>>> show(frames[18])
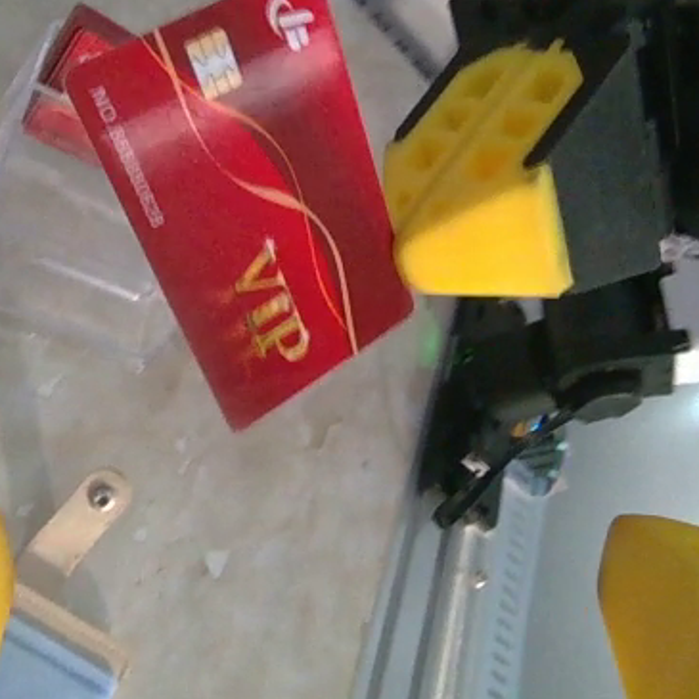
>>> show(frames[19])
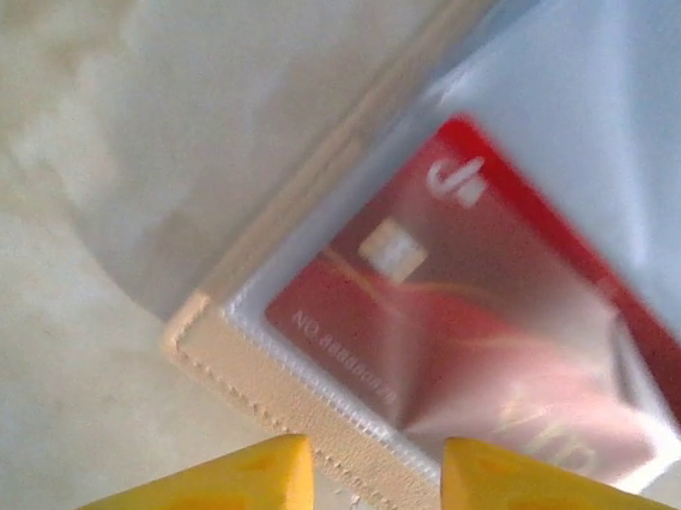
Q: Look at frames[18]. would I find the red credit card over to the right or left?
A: left
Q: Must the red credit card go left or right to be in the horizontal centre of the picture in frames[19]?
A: left
